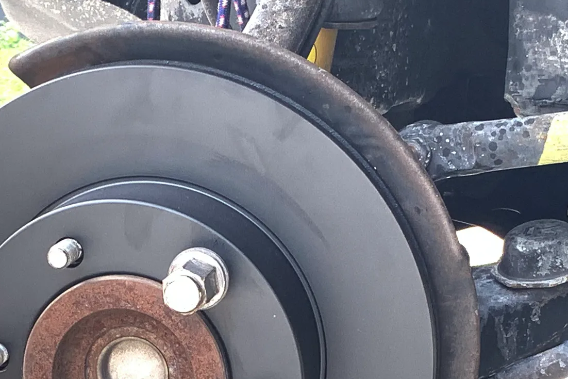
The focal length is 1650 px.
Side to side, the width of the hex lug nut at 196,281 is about 3.1 cm.
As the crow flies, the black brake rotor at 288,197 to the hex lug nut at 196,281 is 9.0 cm.
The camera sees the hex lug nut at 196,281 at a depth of 83.1 cm.
